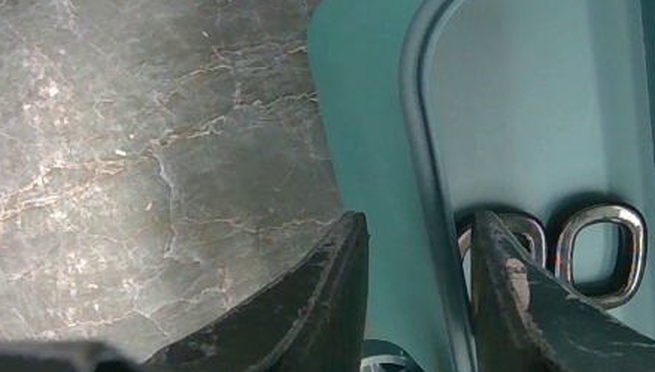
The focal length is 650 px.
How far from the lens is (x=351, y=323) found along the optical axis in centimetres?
11.4

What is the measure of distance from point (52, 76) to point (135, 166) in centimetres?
4.0

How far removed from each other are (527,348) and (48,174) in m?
0.203

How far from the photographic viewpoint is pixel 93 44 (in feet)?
0.745

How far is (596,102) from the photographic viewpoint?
0.160 m

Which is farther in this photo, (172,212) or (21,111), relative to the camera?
(172,212)

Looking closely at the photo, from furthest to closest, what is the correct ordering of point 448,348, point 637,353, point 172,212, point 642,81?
point 172,212
point 642,81
point 448,348
point 637,353

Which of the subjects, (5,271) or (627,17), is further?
(5,271)

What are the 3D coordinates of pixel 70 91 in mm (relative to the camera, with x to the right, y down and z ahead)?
(-85, -32, 230)

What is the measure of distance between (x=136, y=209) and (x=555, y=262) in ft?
0.496

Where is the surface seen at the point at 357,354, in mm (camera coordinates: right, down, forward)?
(6, 31, 120)

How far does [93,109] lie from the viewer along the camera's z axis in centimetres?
23.3

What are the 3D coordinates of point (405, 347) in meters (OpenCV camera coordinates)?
(0.020, 0.040, 0.163)

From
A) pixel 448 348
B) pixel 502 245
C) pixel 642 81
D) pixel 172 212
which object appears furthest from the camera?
pixel 172 212

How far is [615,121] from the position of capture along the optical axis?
0.534ft

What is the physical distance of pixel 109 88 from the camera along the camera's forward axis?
23.2 cm

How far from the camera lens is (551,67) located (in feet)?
0.507

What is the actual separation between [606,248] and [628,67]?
50 millimetres

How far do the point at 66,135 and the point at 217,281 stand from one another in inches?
2.99

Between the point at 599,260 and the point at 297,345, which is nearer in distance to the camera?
the point at 297,345

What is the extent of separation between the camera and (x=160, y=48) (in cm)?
23.2

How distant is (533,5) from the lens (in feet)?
0.491
